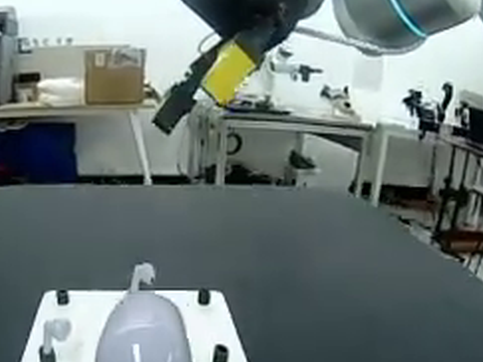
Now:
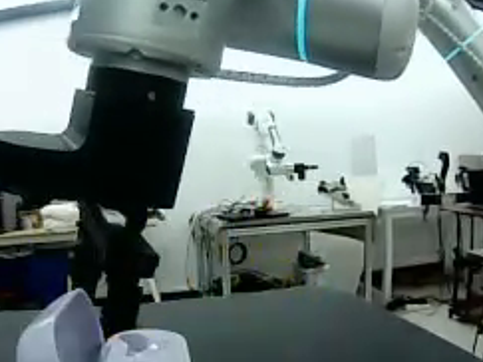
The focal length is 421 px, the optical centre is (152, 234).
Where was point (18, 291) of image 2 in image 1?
[10, 164]
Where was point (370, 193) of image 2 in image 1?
[371, 107]
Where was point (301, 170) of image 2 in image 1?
[305, 71]
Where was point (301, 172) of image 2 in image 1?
[305, 73]
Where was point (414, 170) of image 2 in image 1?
[416, 94]
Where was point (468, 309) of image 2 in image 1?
[449, 240]
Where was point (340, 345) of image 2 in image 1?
[371, 251]
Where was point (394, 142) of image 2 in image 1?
[400, 62]
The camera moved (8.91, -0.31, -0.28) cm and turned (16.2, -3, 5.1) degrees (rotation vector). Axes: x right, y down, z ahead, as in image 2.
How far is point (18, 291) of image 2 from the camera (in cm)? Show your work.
Match in image 1: (10, 164)
Lens distortion: too large to triangulate
Depth by eye: about 273.7 cm
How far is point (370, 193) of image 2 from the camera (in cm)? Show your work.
Match in image 1: (371, 107)
Lens distortion: too large to triangulate
Depth by eye: about 254.0 cm
